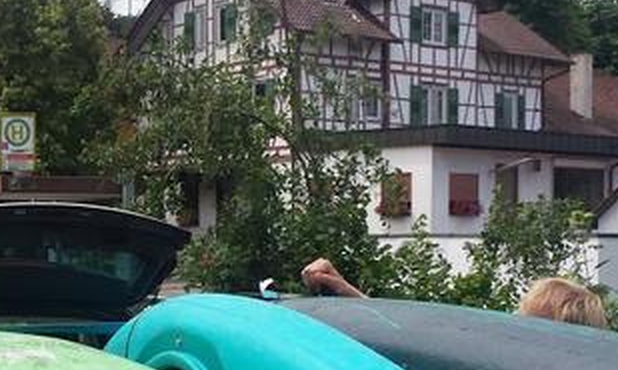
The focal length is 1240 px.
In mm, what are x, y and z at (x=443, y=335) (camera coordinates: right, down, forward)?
(389, 440, 3703)

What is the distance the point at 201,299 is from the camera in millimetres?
3832

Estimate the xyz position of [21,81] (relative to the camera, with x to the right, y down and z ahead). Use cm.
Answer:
(-851, -311, 3645)

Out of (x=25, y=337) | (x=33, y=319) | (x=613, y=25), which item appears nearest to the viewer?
(x=25, y=337)

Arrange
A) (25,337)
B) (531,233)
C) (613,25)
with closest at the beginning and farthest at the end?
(25,337)
(531,233)
(613,25)

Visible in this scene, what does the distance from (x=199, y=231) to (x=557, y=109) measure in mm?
38247

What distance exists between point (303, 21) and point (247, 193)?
639 cm

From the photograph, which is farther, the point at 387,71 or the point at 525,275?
the point at 387,71

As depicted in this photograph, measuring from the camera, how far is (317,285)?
227 inches

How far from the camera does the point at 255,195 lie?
13.1 metres

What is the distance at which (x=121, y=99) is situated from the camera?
603 inches

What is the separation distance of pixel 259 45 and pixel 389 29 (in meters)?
29.7

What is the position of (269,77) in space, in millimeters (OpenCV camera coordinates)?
(-472, -1253, 14630)

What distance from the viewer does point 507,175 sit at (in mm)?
39696

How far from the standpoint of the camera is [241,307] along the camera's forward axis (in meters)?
3.58

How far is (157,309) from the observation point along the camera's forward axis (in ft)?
12.9

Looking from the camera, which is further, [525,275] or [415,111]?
[415,111]

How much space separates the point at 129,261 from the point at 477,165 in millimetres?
33594

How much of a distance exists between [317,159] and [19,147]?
1073cm

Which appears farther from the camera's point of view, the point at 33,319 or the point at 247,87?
the point at 247,87

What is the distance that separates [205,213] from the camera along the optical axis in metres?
19.4

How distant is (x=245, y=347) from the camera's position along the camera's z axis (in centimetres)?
334

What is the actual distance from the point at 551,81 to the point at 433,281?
43.7 metres
